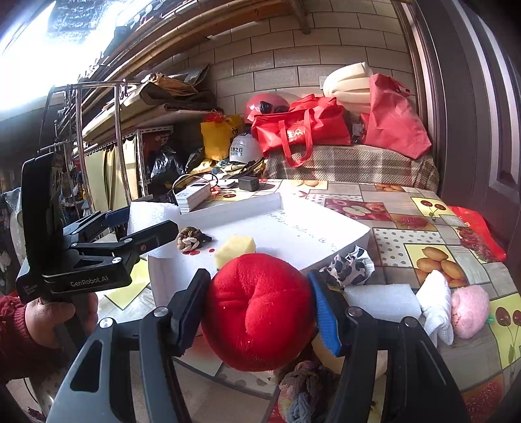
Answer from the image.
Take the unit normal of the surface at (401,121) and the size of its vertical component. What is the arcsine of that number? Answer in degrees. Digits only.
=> 28
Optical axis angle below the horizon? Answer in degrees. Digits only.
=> 23
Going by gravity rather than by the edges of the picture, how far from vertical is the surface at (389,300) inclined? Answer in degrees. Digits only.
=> 83
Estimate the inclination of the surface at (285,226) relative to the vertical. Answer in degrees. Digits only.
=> 90
